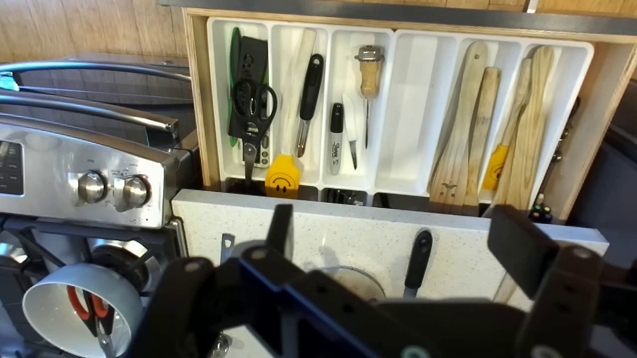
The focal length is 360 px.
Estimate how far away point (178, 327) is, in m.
0.084
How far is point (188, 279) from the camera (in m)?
0.101
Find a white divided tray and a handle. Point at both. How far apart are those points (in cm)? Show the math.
White divided tray: at (414, 103), depth ≈ 63.0 cm
Handle: at (315, 67), depth ≈ 59.8 cm
Gap across the image ≈ 17.9 cm
Depth gap = 63.0 − 59.8 = 3.2 cm
Straight-line distance = √(gap across the image² + depth gap²) = √(17.9² + 3.2²) = 18.2 cm
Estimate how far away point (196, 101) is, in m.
0.596
